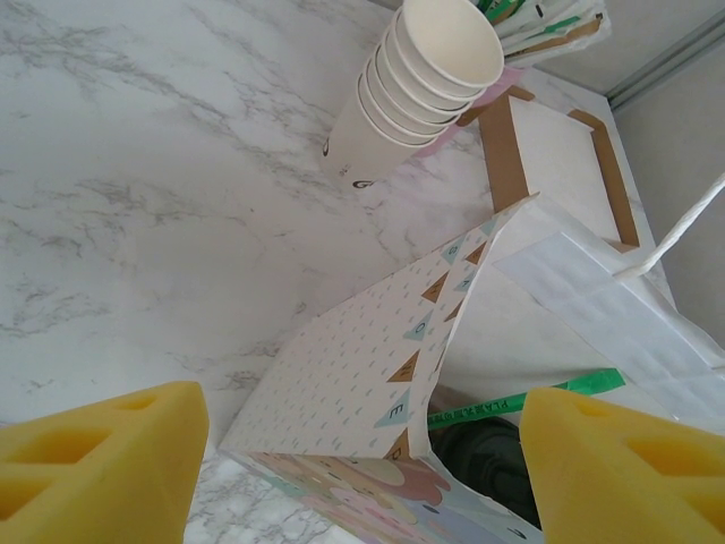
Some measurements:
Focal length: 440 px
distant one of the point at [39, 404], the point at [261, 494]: the point at [261, 494]
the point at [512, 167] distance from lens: 54.8 centimetres
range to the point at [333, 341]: 26.2 centimetres
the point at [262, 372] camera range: 36.4 centimetres
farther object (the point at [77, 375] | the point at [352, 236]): the point at [352, 236]
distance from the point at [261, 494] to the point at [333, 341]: 15.8 centimetres
